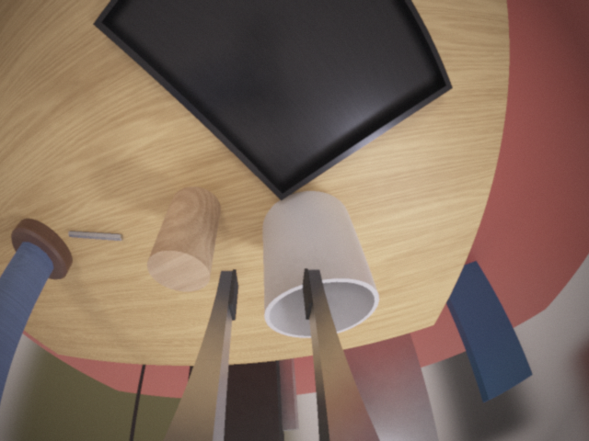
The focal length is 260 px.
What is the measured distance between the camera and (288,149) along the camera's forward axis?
0.597 feet

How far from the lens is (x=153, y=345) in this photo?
39.0cm

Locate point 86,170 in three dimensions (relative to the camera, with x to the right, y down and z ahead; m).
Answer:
(-0.172, -0.043, 0.169)

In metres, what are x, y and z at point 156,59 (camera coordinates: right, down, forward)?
(-0.083, -0.102, 0.127)

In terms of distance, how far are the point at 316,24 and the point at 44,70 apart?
0.649 feet

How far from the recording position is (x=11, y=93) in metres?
0.105

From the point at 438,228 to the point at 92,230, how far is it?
0.362 m

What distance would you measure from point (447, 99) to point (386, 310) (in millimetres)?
296

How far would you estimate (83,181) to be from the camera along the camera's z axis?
17.5cm

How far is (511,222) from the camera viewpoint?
1458mm

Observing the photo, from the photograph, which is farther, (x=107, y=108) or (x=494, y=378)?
(x=494, y=378)

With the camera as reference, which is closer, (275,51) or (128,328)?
(275,51)

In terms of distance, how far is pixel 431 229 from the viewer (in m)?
0.257

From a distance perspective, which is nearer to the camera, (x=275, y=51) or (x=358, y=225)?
(x=275, y=51)

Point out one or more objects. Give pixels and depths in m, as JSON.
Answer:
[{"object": "mug", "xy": [314, 244], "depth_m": 0.166}, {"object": "cylinder", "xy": [186, 241], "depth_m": 0.152}, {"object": "tray", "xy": [285, 73], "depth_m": 0.147}]

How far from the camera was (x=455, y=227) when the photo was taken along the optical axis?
0.261m

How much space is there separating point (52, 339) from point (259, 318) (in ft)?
1.887

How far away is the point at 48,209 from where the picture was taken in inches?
7.26
